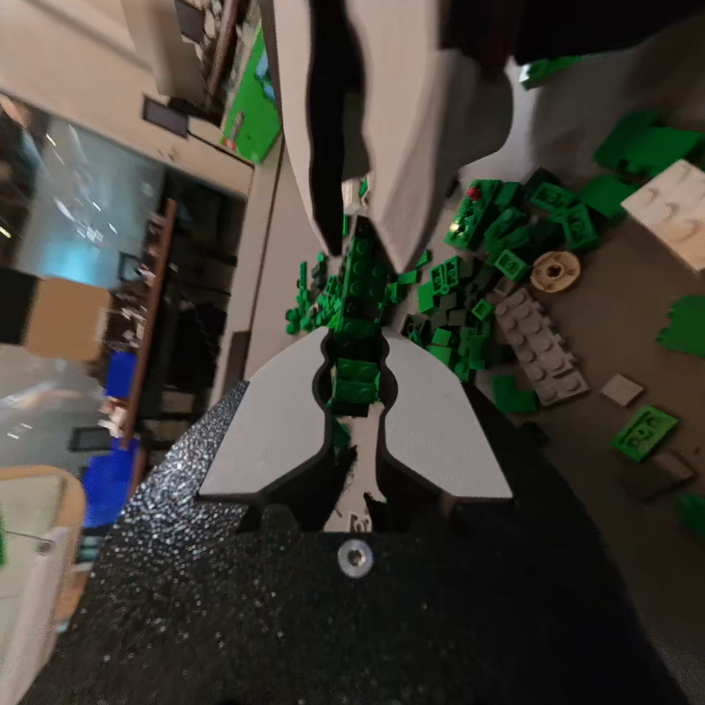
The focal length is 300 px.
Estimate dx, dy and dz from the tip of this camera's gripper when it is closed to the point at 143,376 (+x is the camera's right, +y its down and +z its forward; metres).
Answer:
(-1.009, 0.127, 1.286)

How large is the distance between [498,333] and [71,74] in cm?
476.9

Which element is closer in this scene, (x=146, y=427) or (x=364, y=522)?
(x=364, y=522)

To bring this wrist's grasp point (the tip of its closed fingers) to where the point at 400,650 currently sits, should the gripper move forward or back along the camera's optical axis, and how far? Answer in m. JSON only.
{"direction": "back", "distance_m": 0.104}

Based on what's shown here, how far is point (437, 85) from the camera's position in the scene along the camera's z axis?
0.07 m

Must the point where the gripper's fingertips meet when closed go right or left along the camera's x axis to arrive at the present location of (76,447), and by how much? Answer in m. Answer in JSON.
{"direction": "left", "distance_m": 1.836}

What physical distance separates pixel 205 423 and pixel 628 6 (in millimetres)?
170

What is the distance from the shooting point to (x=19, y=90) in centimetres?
268.5

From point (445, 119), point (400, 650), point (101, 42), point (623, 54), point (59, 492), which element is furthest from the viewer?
point (101, 42)

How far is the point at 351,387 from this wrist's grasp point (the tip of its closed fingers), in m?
0.04

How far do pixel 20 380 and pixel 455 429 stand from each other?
13.426ft

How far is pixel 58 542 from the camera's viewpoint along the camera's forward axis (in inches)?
10.80

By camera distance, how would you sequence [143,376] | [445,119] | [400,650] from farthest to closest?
[143,376] > [445,119] > [400,650]

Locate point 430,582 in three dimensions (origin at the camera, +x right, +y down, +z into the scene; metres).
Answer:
(0.012, 0.036, 0.047)

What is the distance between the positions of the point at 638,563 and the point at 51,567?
16.39 inches

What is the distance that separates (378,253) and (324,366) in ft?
0.17

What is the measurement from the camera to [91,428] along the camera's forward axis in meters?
2.11

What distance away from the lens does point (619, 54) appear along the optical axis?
11.4 centimetres

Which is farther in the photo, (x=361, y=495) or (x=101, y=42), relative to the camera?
(x=101, y=42)

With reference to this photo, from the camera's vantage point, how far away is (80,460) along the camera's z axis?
299.1cm

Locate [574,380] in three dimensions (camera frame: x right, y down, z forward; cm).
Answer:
(7.9, 1.0, 10.5)

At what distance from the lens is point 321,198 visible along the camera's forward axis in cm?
12.3

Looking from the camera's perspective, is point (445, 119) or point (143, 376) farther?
point (143, 376)

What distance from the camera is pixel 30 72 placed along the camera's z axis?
2.72 m

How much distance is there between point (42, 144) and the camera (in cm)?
279.9

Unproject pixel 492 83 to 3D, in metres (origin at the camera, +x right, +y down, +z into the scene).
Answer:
(0.043, -0.082, 0.090)

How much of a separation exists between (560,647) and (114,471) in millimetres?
1864
